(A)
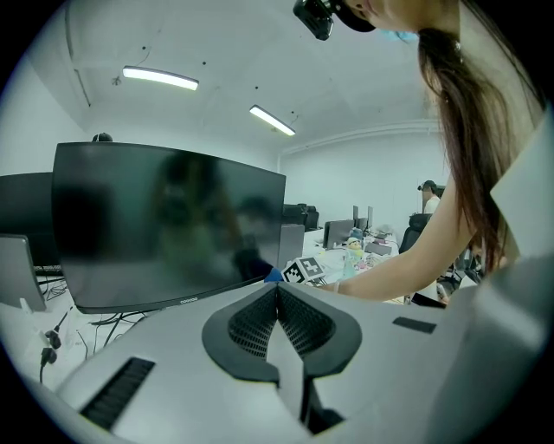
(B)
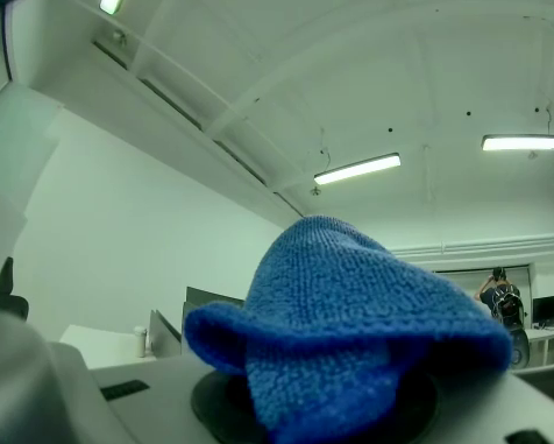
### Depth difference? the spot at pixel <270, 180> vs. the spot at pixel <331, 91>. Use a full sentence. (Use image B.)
Compared with the spot at pixel <331, 91>, the spot at pixel <270, 180> is farther from the lens by 175 cm.

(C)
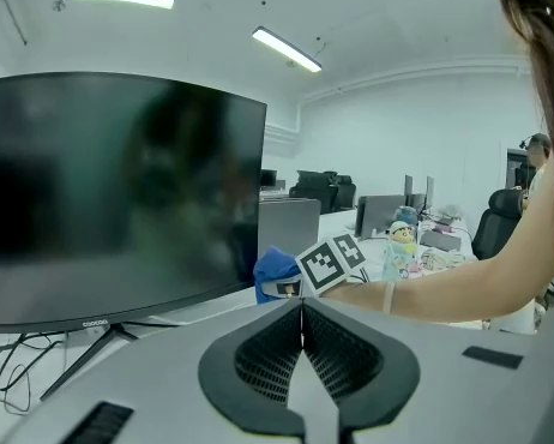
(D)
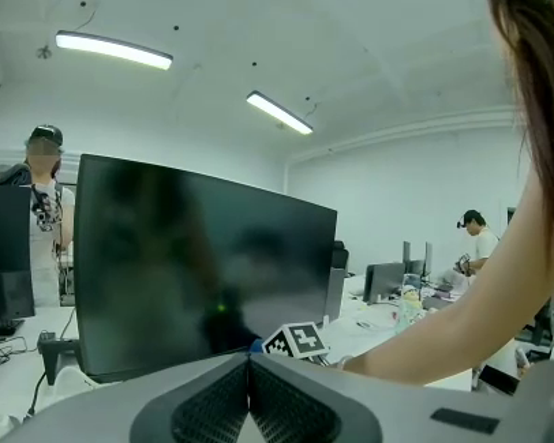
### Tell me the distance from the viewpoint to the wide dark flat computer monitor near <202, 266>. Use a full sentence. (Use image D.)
Seen from the camera, the wide dark flat computer monitor near <202, 266> lies at a depth of 33 cm.

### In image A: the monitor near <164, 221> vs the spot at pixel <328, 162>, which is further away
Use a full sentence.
Ranking the monitor near <164, 221> and the spot at pixel <328, 162> by depth, the farther comes out as the spot at pixel <328, 162>.

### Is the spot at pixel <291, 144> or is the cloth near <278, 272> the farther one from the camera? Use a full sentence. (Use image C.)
Of the spot at pixel <291, 144> and the cloth near <278, 272>, the one sitting further away is the spot at pixel <291, 144>.

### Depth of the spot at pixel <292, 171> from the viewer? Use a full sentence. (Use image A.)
The z-distance from the camera to the spot at pixel <292, 171> is 375 cm.

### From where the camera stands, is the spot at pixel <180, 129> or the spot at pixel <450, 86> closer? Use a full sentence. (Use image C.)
The spot at pixel <180, 129> and the spot at pixel <450, 86> differ in depth, and the closer of them is the spot at pixel <180, 129>.

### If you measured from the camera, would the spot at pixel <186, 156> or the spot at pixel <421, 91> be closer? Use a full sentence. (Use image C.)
Between the spot at pixel <186, 156> and the spot at pixel <421, 91>, the one closer to the camera is the spot at pixel <186, 156>.

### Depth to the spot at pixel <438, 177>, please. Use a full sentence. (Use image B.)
The depth of the spot at pixel <438, 177> is 216 cm.

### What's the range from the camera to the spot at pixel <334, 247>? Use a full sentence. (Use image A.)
Seen from the camera, the spot at pixel <334, 247> lies at a depth of 110 cm.

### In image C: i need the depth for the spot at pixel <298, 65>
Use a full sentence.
The camera depth at the spot at pixel <298, 65> is 243 cm.

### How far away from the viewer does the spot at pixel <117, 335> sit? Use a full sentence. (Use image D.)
By my estimate, the spot at pixel <117, 335> is 23 cm from the camera.

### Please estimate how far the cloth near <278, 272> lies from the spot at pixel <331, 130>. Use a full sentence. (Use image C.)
The direct distance between the cloth near <278, 272> and the spot at pixel <331, 130> works out to 352 cm.

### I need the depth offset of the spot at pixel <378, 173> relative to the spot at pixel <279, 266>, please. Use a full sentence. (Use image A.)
From the camera, the spot at pixel <378, 173> is more distant than the spot at pixel <279, 266> by 162 cm.

